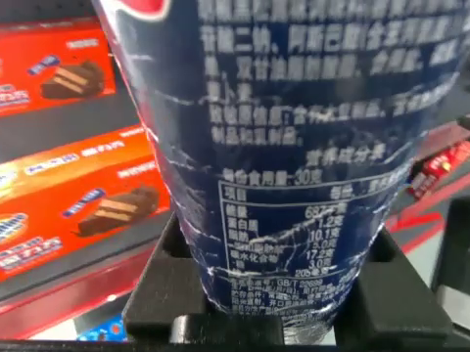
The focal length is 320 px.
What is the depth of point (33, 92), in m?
0.40
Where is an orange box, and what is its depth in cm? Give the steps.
Pixel: (22, 67)
Opposite edges: (19, 23), (26, 110)
Size in the image = √((26 - 19)² + (110 - 23)²) = 87 px
Physical size ≈ 10.3 cm
Depth = focal length × physical size / size in the image = 320 × 10.3 / 87 = 37.9 cm
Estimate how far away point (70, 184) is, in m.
0.24
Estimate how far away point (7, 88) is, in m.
0.38
